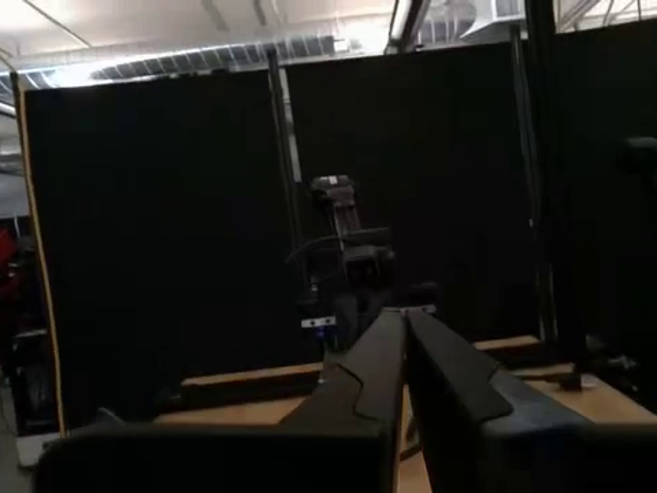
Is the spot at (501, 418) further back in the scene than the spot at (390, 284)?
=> No
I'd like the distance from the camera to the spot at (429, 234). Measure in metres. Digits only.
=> 1.2
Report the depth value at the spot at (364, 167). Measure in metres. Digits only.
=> 1.3
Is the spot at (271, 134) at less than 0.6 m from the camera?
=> No
